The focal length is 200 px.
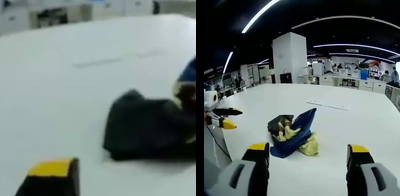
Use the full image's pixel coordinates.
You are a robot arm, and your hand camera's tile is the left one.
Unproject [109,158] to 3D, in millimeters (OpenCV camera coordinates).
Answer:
(12, 80, 266)

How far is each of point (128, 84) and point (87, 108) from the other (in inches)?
4.47

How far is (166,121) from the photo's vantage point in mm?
255

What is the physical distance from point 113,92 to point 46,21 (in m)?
4.656

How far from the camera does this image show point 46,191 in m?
0.087

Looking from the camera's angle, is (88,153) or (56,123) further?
(56,123)

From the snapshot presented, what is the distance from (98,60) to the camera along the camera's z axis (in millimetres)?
558

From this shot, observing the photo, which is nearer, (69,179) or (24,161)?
(69,179)

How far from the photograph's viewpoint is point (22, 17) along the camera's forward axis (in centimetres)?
208.2

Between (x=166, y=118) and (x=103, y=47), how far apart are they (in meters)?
0.449

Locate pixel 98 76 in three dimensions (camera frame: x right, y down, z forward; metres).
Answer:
(0.002, -0.049, 0.475)

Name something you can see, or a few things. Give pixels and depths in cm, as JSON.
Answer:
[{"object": "crumpled garment", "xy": [173, 119], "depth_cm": 24.8}]

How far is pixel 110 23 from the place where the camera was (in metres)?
0.986

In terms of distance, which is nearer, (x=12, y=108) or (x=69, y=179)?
(x=69, y=179)

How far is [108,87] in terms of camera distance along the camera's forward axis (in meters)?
0.430

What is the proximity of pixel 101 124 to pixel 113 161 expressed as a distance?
79 mm

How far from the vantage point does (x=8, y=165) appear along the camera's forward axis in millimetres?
268

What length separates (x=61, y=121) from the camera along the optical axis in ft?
1.140
